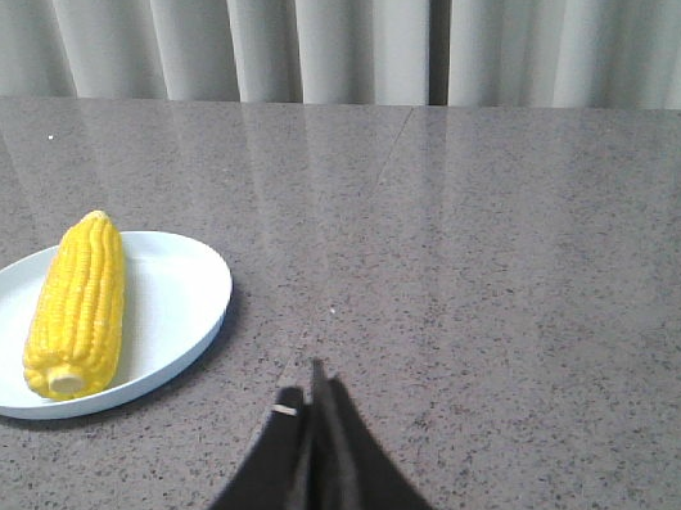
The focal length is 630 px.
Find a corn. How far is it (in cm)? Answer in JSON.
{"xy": [79, 301], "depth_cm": 37.4}
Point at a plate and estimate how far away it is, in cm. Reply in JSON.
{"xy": [172, 288], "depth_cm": 45.2}
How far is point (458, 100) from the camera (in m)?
0.743
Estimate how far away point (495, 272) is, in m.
0.442
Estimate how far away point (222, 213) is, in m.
0.552
